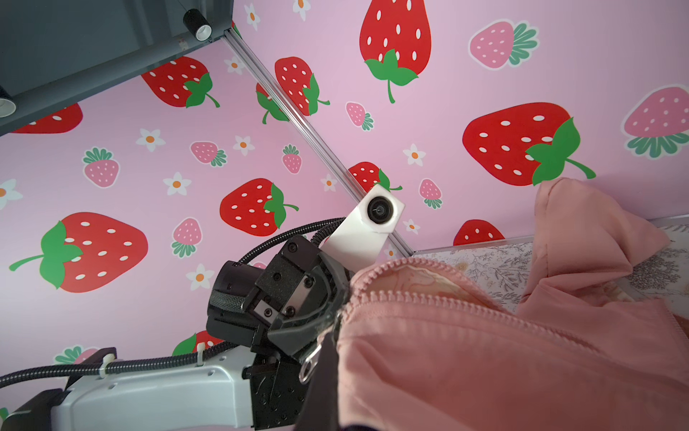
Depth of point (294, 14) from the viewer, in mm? 628 mm, roughly.
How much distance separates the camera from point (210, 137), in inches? Roughly 28.6 in.
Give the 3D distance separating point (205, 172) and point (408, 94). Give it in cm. Approximately 58.5 cm.
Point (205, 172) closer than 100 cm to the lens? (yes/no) Yes
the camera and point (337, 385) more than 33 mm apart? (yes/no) Yes
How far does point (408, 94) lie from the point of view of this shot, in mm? It's 557 mm away.
